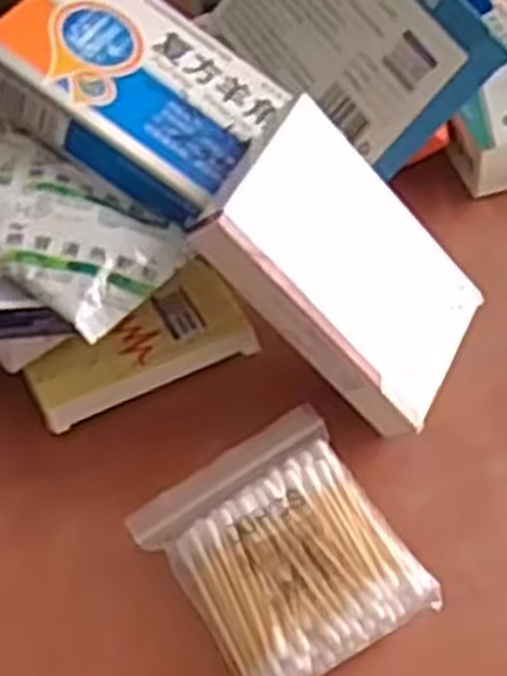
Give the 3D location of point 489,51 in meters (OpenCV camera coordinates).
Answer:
(0.100, -0.120, 0.439)

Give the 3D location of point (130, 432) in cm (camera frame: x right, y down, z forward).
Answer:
(-5.2, 4.0, 43.9)

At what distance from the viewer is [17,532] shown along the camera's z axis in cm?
41.4

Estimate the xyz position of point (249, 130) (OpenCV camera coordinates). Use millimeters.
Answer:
(-1, -87, 441)

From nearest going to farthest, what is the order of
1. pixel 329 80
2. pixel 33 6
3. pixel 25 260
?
pixel 25 260
pixel 33 6
pixel 329 80

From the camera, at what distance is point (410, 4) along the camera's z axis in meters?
0.460

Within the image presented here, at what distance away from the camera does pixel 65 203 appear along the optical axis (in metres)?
0.413

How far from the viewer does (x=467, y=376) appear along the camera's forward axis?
1.460 ft

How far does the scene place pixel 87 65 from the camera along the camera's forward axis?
0.428 meters

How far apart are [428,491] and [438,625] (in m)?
0.063

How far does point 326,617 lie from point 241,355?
136mm

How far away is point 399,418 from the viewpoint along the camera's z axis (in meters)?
0.413

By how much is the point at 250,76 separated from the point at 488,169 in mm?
124

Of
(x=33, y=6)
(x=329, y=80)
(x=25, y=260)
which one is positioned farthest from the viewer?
(x=329, y=80)

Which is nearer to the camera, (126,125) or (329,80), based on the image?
(126,125)

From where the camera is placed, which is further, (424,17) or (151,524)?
(424,17)

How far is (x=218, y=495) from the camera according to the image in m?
0.394

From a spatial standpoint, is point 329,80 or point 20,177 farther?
point 329,80

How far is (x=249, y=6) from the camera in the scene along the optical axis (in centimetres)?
51.3

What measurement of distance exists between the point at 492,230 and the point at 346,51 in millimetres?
110

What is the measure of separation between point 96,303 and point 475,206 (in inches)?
8.52

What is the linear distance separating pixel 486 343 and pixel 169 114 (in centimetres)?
16.9

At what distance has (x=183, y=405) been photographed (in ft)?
1.464
